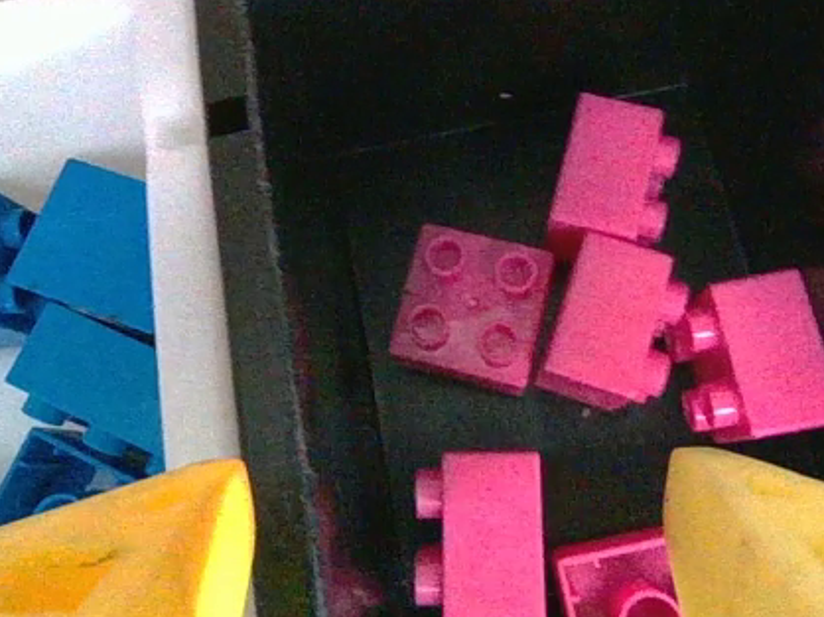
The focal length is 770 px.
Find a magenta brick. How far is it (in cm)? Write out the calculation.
Position in the image: (474, 294)
Opposite edges: (455, 377), (488, 237)
Size in the image = √((488 - 455)² + (377 - 237)²) = 144 px
True size ≈ 3.2 cm
Distance = focal length × true size / size in the image = 770 × 3.2 / 144 = 17.1 cm
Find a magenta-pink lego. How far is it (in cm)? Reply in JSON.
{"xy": [487, 584], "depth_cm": 14.4}
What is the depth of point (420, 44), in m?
0.16
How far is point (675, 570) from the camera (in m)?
0.09
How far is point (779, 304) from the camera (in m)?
0.16
